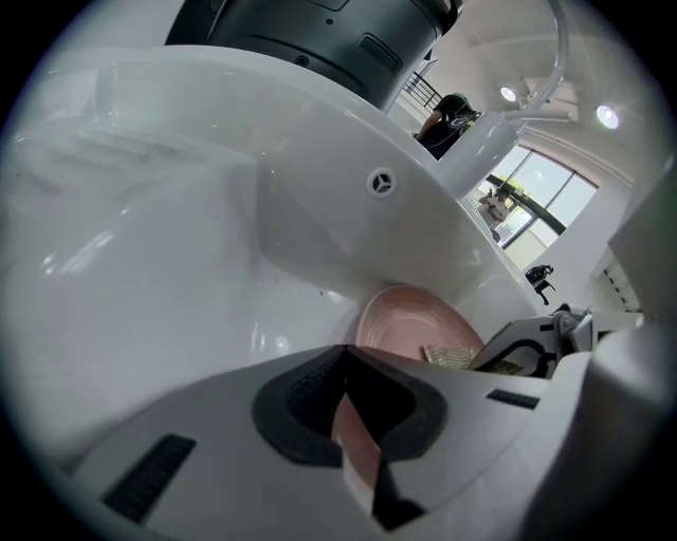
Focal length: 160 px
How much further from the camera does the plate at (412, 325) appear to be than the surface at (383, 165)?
0.082 metres.
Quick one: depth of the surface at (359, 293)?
0.184 metres.
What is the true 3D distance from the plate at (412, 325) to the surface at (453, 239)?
0.125 metres.
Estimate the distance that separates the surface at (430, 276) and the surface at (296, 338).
0.184 metres.
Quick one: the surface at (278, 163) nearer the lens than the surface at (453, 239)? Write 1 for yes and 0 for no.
1
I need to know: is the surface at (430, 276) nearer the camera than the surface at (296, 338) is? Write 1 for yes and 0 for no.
0
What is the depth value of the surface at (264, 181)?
0.104 metres.
